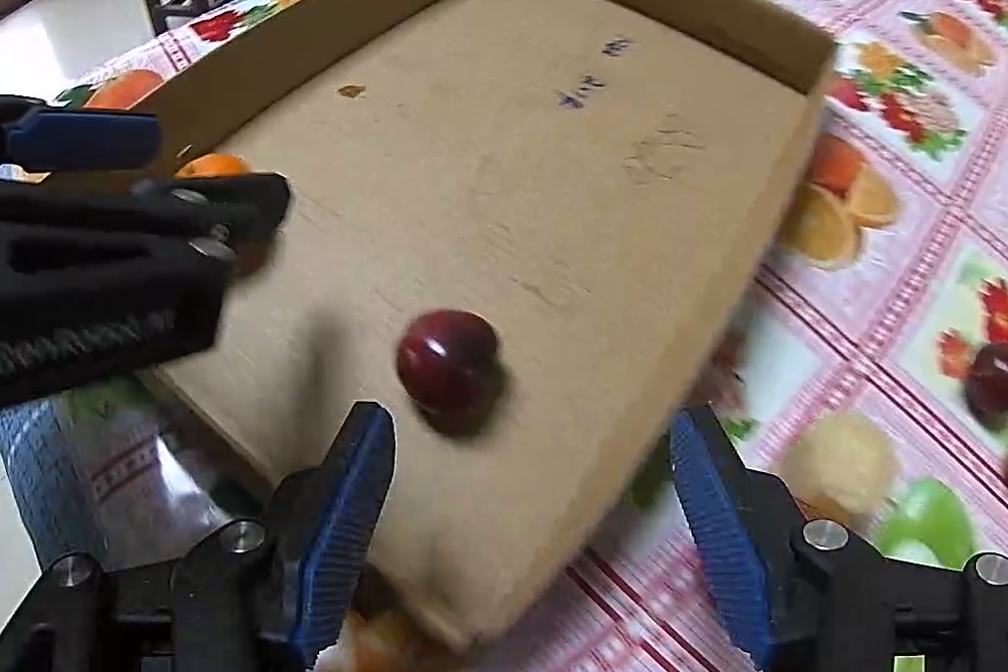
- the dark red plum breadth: 3 centimetres.
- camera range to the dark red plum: 16 centimetres.
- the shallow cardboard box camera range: 23 centimetres.
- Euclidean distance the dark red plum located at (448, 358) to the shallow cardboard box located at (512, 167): 10 centimetres.
